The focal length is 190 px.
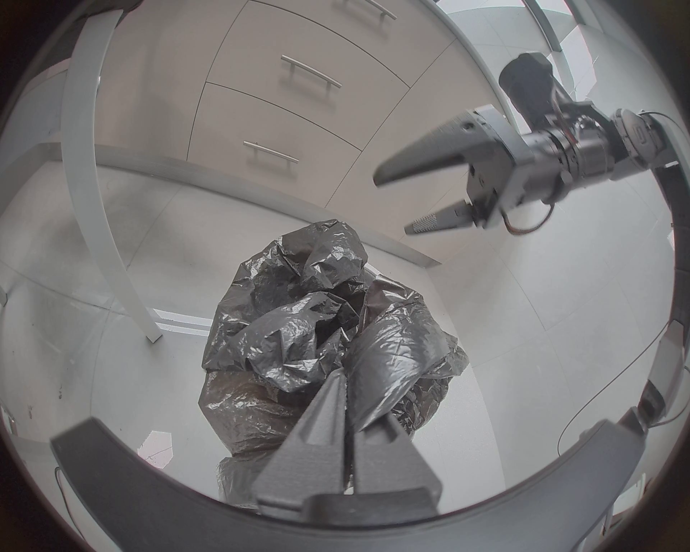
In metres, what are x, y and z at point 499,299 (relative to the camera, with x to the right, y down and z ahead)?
(0.740, 0.110, 0.727)

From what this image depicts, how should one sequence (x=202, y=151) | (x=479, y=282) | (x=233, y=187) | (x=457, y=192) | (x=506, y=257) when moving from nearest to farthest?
(x=202, y=151) < (x=233, y=187) < (x=457, y=192) < (x=506, y=257) < (x=479, y=282)

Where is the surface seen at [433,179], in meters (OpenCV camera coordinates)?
(0.317, -0.346, 0.576)

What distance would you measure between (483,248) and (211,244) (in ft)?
3.794

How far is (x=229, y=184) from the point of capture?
511 millimetres

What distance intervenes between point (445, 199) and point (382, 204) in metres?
0.268

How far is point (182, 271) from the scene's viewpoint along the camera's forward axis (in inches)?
13.17

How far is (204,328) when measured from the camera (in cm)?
30.5

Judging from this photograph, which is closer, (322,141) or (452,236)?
(322,141)

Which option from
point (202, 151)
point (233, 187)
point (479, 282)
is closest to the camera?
point (202, 151)

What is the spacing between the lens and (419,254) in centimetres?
101.0

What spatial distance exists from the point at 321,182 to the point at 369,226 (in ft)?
0.868

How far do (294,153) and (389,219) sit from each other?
1.378ft

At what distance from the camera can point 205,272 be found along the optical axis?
368 millimetres

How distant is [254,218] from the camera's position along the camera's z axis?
55.6 cm

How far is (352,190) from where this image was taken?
0.572 m

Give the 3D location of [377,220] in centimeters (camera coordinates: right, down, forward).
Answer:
(12.7, -21.7, 69.3)

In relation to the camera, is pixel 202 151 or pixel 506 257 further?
pixel 506 257

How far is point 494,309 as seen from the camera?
740 millimetres

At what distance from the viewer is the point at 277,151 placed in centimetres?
42.6

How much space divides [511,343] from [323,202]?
39.17 inches

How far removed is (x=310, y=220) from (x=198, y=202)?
1.322 feet

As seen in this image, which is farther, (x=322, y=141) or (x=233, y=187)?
(x=233, y=187)
